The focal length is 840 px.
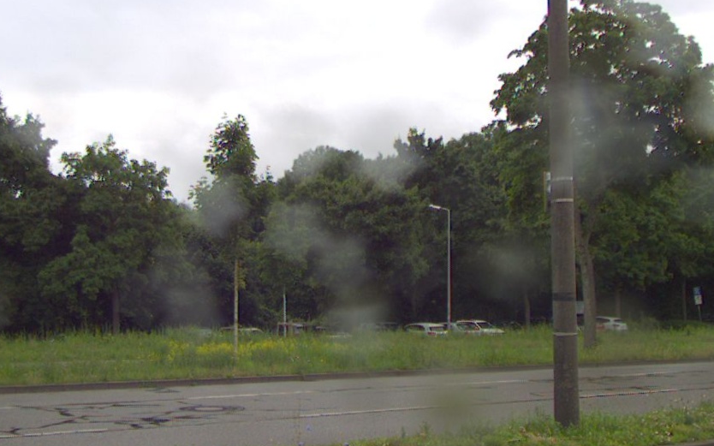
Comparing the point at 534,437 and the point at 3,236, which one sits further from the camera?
the point at 3,236

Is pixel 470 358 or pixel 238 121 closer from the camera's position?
pixel 238 121

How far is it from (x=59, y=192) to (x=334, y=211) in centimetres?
1480

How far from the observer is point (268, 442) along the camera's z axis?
6882 millimetres

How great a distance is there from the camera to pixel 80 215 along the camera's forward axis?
40.2 m

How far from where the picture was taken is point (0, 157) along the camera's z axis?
39.1 m

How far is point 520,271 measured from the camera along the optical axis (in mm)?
57643

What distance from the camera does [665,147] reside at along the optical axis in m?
30.9

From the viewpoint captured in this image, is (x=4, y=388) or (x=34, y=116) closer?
(x=4, y=388)

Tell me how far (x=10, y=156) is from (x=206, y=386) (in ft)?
94.0

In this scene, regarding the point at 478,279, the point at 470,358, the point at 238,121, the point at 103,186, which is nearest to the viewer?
the point at 238,121

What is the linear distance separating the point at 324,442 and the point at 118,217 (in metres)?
35.5

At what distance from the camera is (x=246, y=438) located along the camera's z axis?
684cm

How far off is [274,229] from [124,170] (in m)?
9.00

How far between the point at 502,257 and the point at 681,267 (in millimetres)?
20673

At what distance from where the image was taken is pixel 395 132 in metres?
60.3

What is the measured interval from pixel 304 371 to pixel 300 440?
45.4 ft

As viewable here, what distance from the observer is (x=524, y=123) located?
31.8m

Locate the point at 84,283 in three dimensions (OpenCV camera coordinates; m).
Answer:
(-12.14, 2.54, 36.14)

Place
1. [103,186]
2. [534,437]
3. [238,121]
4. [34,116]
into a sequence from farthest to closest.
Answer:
1. [34,116]
2. [103,186]
3. [238,121]
4. [534,437]

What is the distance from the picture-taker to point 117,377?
1729 centimetres

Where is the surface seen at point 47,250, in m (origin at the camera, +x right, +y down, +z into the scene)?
(-15.75, 1.25, 41.27)

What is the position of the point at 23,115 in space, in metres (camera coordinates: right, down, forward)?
(-17.22, -5.39, 42.18)
